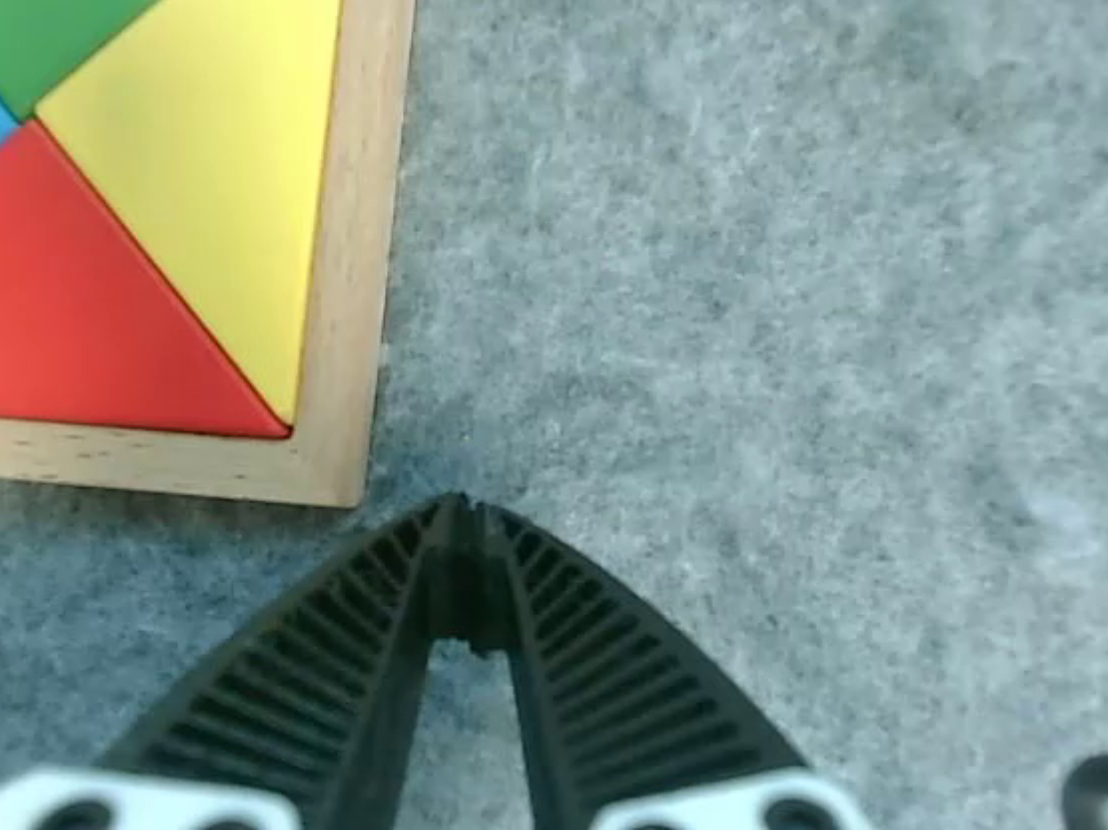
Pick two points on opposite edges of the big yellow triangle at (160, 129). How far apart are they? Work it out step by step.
Real size ≈ 4.6 cm
Opposite edges: (41, 116), (323, 147)
Size in pixels = √((323 - 41)² + (147 - 116)²) = 284 px
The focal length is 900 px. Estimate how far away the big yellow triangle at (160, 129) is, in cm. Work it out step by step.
Distance from the camera = focal length · real size / size in pixels = 900 · 4.6 / 284 = 14.6 cm
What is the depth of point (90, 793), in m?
0.072
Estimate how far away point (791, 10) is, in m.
0.146
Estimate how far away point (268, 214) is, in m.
0.139
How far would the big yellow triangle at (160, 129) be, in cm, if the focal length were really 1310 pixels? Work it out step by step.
Distance from the camera = focal length · real size / size in pixels = 1310 · 4.6 / 284 = 21.2 cm
